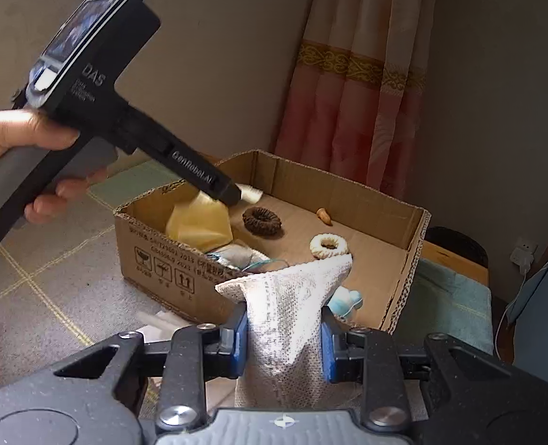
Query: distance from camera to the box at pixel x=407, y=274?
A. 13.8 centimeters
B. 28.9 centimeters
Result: B.
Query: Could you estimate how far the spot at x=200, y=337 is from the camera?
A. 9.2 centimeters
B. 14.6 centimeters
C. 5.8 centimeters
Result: A.
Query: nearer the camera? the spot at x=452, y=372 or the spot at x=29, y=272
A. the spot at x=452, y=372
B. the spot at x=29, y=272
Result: A.
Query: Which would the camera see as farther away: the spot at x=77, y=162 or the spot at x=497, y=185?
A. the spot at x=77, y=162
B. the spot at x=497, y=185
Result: B.
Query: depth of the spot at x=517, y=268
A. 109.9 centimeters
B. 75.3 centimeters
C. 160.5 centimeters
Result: A.
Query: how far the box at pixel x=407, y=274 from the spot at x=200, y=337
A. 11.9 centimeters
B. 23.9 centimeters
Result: B.
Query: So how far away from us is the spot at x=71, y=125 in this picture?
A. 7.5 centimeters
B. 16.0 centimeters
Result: B.
